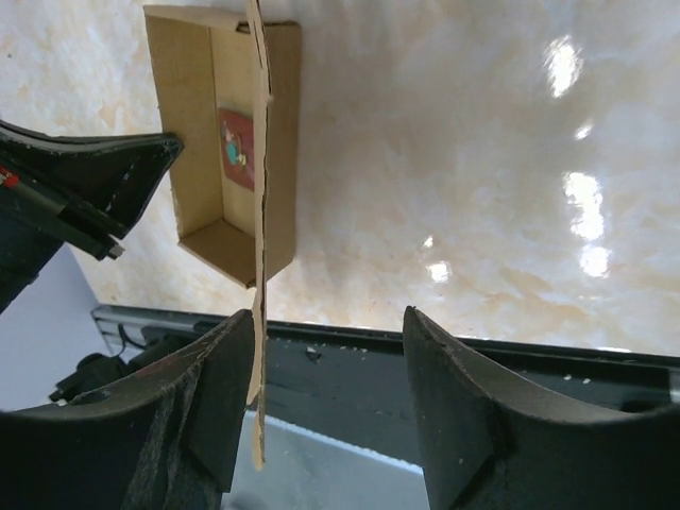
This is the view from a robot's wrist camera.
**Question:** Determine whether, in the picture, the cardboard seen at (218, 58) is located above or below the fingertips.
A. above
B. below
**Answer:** A

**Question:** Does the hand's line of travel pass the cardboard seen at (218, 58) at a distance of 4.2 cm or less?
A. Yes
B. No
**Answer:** B

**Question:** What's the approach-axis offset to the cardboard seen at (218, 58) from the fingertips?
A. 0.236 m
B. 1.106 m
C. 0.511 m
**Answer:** A

